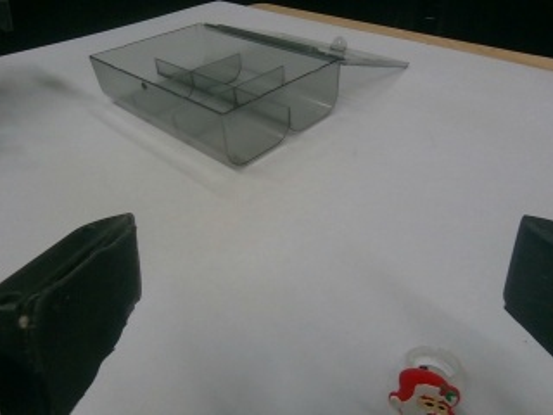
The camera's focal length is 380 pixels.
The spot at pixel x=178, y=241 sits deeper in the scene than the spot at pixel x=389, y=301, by 3.9cm.
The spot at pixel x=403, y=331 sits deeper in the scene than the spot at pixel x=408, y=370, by 3.7cm.
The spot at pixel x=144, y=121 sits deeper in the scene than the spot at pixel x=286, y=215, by 10.0cm.
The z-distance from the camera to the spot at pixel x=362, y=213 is 22.3cm.
